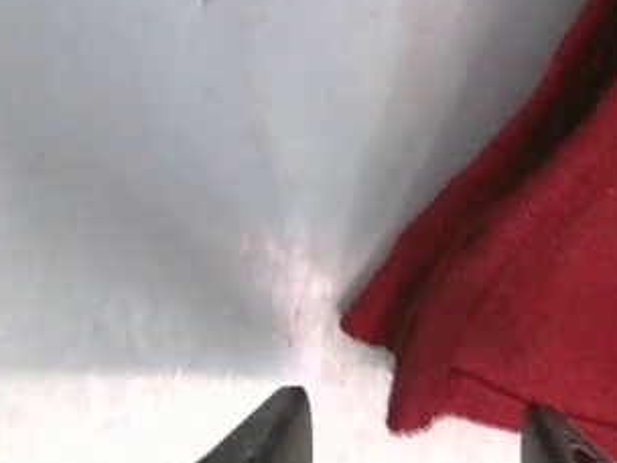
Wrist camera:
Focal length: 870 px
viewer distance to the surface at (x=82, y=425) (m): 0.154
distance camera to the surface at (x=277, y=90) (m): 0.132
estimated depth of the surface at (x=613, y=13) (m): 0.134
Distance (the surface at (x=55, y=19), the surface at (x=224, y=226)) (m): 0.038
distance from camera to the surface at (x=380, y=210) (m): 0.145
